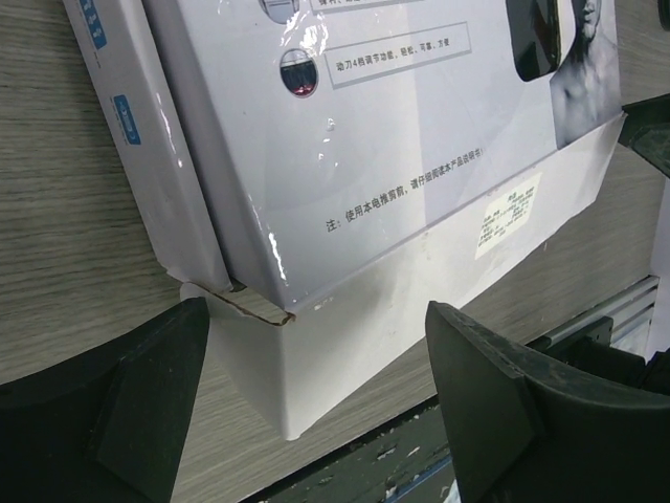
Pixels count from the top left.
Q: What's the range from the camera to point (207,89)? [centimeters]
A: I'd estimate 11.1 cm.
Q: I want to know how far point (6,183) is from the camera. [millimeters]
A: Roughly 151 mm.
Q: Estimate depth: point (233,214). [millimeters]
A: I'd estimate 123 mm.
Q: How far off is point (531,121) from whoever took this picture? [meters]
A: Point (531,121) sits about 0.206 m away.
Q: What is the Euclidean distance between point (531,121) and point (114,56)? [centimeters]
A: ~17.1 cm
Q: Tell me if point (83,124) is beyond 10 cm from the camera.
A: yes
